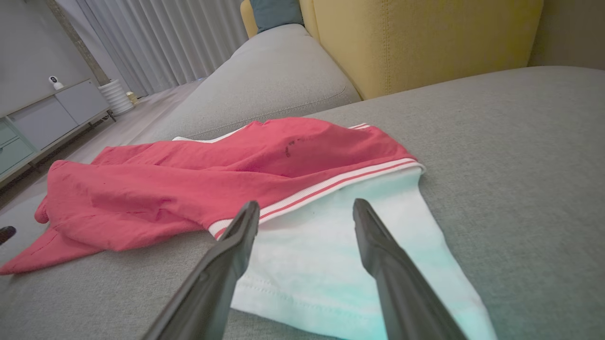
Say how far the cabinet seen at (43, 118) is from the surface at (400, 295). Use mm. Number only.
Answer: 2958
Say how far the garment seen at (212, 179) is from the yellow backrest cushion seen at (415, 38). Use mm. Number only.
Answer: 422
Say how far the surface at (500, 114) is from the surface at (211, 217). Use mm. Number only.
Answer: 280
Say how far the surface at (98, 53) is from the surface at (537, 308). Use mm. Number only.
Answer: 4462
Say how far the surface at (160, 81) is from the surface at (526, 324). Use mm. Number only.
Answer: 4314
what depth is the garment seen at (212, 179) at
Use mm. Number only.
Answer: 192
